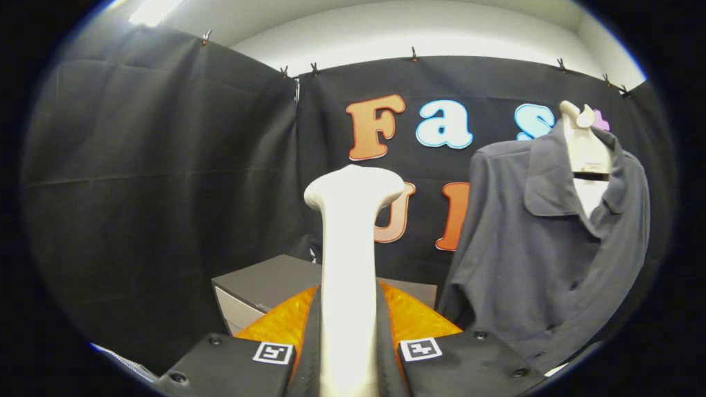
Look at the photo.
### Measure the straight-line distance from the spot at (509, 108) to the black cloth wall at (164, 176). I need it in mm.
1333 mm

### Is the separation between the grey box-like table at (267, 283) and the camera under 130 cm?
yes

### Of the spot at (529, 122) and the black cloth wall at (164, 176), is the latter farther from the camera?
no

